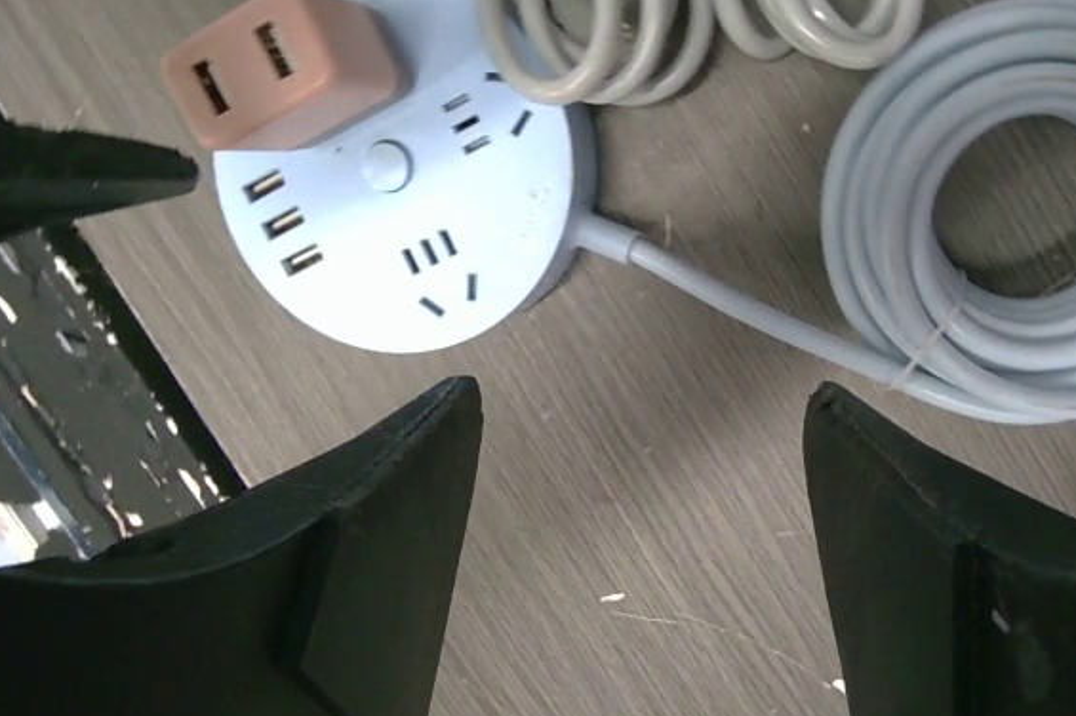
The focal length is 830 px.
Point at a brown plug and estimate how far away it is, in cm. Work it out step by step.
Location: (284, 71)
Edges: (187, 120), (375, 21)
Size in pixels = sqrt((375 - 187)^2 + (120 - 21)^2) = 212 px
Physical size: about 5.0 cm
Distance = focal length * physical size / size in pixels = 830 * 5.0 / 212 = 19.6 cm
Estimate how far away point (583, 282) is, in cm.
25.8
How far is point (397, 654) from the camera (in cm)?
10.2
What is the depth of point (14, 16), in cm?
27.1
